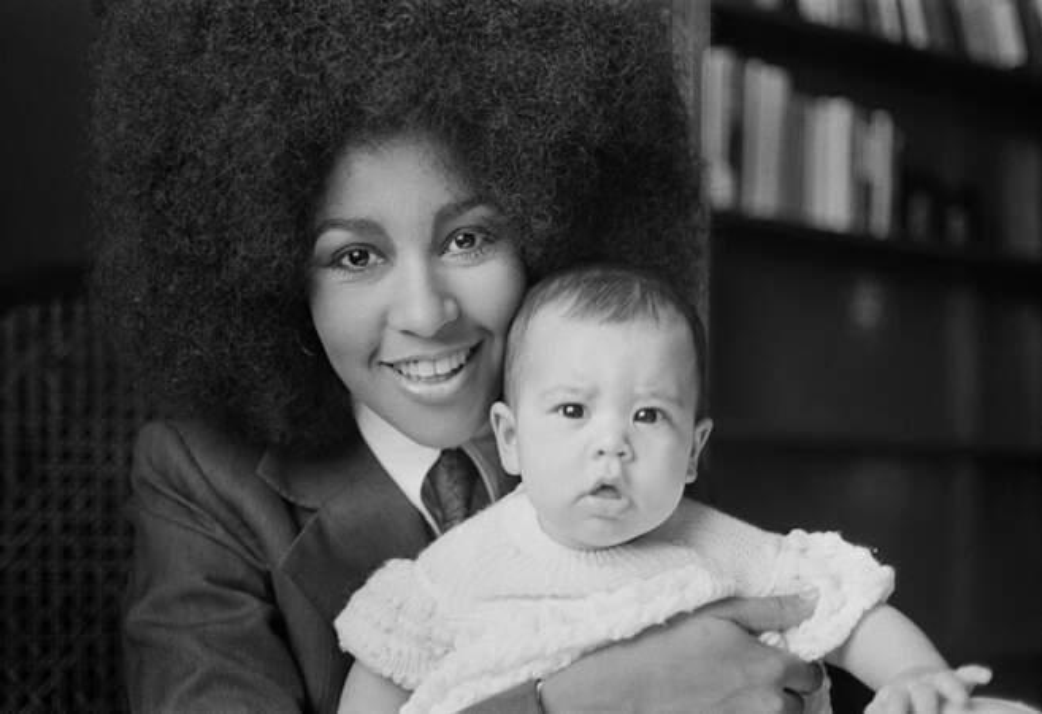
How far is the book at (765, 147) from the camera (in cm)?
312.7
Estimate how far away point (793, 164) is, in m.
3.19
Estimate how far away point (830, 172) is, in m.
3.25
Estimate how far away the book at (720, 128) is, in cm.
304.1
